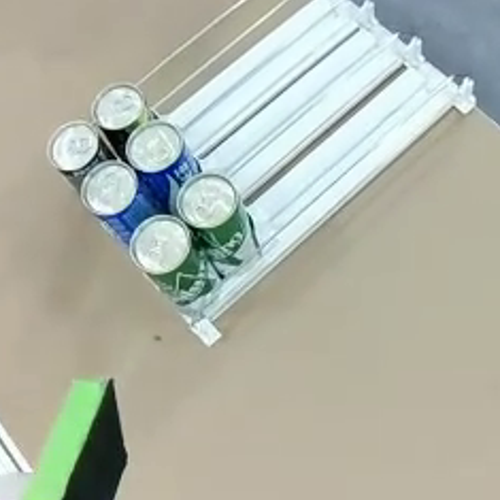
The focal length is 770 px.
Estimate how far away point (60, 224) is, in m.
0.80
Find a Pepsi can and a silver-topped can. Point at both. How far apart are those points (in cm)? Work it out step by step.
Pepsi can: pixel (111, 192), depth ≈ 65.1 cm
Silver-topped can: pixel (164, 250), depth ≈ 62.5 cm
Offset in the image plane ≈ 7.1 cm
Depth offset = 65.1 - 62.5 = 2.6 cm
Distance = √(offset in the image plane² + depth offset²) = √(7.1² + 2.6²) = 7.6 cm
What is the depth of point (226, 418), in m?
0.70
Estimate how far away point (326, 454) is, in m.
0.68
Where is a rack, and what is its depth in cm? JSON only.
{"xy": [315, 111], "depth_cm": 81.9}
